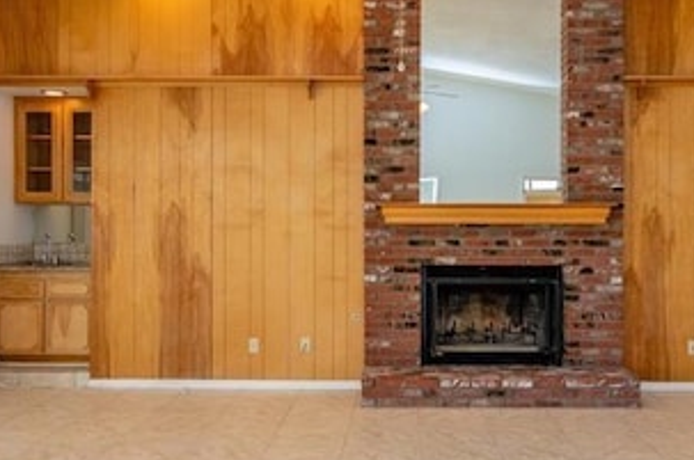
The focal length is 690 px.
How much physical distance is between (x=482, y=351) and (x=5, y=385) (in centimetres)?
393

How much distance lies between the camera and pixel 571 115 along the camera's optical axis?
534 cm

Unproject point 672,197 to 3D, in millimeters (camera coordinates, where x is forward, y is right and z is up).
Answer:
(5376, 2650, 261)

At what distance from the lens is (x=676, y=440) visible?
4.16 meters

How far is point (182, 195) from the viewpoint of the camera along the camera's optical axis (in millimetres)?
5820

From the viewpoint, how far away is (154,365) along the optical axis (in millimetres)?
5867

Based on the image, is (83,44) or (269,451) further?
(83,44)

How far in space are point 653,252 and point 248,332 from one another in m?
3.36

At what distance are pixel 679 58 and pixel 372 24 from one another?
2488mm

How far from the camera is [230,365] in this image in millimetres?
5786

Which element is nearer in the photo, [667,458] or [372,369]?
[667,458]

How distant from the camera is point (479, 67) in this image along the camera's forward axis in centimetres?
548

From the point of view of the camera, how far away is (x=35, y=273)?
19.8ft

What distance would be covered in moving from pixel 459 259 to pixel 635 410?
171 cm

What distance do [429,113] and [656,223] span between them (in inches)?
80.3

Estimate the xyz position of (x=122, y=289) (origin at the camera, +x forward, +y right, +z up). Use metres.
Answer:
(5.89, -1.80, -0.48)

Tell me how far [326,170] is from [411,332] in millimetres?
1473

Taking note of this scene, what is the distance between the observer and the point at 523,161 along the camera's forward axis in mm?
5405

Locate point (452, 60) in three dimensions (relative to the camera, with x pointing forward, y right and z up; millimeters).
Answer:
(5430, 855, 1345)

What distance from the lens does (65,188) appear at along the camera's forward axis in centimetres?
633

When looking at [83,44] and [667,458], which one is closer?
[667,458]
